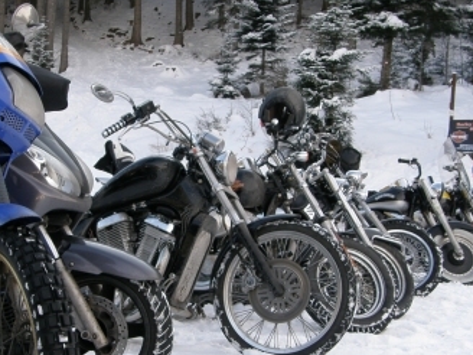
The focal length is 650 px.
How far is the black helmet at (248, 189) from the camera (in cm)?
490.2
